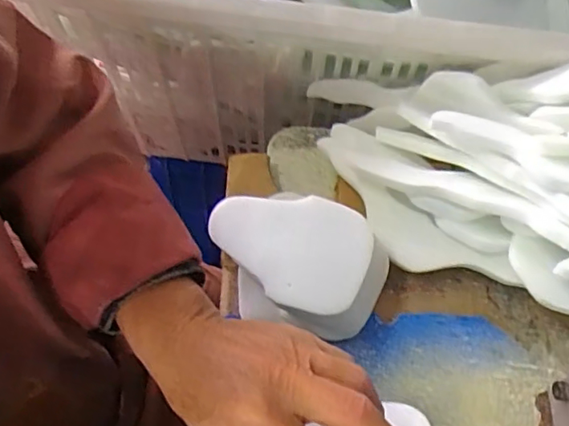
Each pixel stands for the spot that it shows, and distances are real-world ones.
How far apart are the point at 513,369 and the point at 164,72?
0.518m

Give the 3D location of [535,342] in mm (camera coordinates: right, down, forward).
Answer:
(237, 123, 517)

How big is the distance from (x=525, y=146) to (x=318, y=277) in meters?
0.213

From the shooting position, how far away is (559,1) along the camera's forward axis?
0.664 metres

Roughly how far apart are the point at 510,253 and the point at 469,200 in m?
0.060

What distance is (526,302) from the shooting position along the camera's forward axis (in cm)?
53.3

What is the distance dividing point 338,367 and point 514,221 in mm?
272

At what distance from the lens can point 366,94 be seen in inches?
24.56

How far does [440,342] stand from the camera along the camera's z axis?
0.507 meters

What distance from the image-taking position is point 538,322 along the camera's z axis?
52.8cm

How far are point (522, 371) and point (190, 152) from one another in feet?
1.910

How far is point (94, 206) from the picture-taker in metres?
0.356

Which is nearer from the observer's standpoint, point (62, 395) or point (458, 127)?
point (62, 395)

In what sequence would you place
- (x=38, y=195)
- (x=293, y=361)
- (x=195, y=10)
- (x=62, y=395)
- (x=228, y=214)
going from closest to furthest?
(x=293, y=361) → (x=38, y=195) → (x=62, y=395) → (x=228, y=214) → (x=195, y=10)

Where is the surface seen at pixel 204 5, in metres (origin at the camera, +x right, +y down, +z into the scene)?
(-0.077, -0.201, 0.531)

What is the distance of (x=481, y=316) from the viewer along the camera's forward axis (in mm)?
521

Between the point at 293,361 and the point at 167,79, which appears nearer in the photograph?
the point at 293,361

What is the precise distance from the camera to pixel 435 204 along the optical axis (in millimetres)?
523

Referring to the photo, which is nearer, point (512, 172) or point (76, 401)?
point (76, 401)

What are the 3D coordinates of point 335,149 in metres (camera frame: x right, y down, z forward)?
(0.053, -0.065, 0.564)

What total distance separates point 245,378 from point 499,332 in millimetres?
306

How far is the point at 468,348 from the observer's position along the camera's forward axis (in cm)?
50.4

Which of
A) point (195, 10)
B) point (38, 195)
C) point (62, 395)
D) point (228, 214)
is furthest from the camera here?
point (195, 10)
